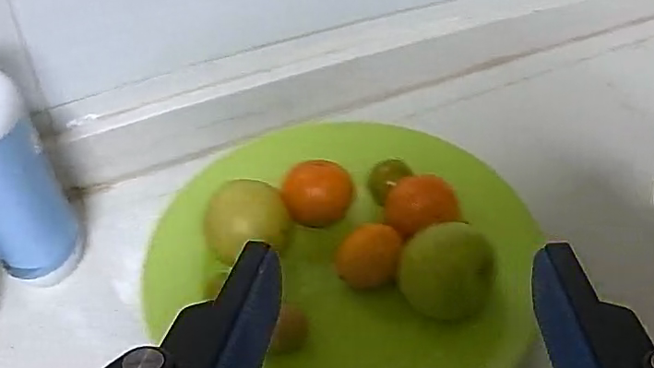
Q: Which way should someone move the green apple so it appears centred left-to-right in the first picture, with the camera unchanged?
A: left
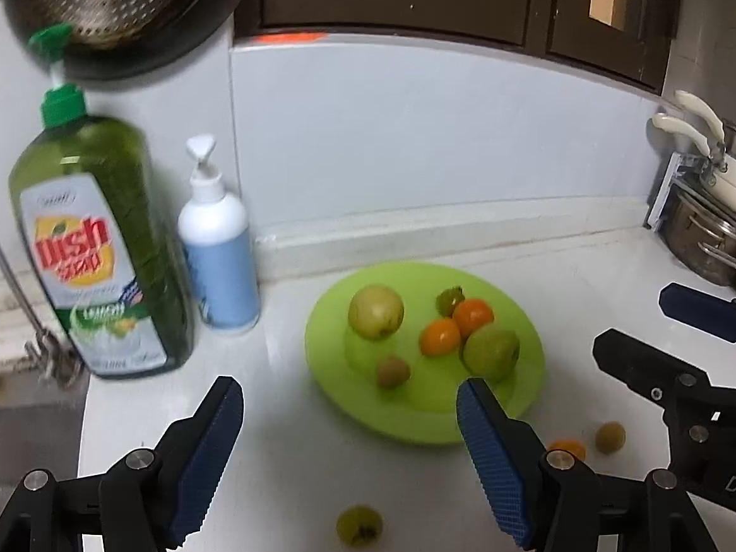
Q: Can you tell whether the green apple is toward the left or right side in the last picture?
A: right
